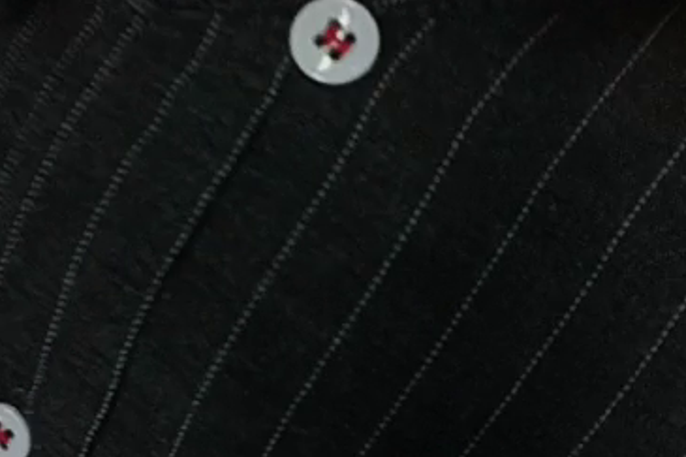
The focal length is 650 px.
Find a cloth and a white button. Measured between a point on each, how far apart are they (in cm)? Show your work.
Cloth: at (457, 236), depth ≈ 9.8 cm
White button: at (335, 32), depth ≈ 10.0 cm
Difference in the image plane ≈ 3.8 cm
Depth difference = 10.0 - 9.8 = 0.2 cm
Straight-line distance = sqrt(difference in the image plane^2 + depth difference^2) = sqrt(3.8^2 + 0.2^2) = 3.8 cm
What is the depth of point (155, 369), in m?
0.10
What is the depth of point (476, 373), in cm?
9.5
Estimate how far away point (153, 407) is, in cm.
10.4
